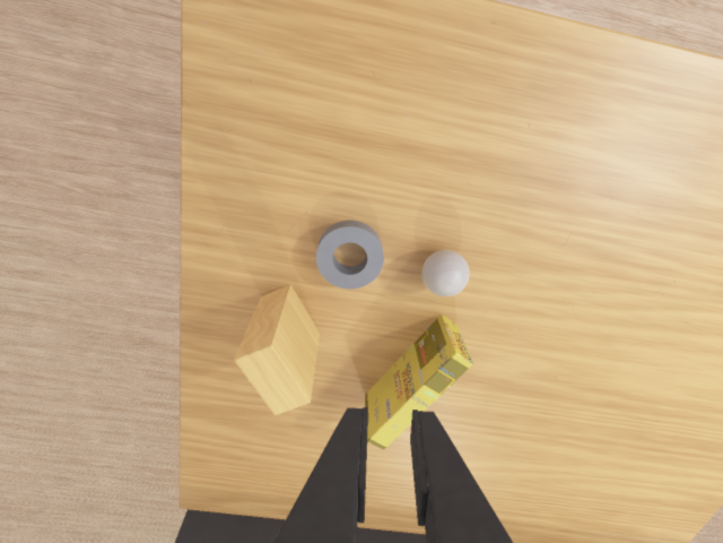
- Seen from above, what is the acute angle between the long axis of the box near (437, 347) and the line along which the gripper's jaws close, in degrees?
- about 55 degrees
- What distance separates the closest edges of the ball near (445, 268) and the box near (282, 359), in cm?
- about 12.1cm
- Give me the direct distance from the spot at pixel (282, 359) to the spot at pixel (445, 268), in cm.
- about 15.6cm
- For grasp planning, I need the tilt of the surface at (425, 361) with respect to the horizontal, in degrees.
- about 90 degrees
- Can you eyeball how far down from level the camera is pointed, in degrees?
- about 65 degrees
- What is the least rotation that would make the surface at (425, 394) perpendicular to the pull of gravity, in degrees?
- about 1 degree
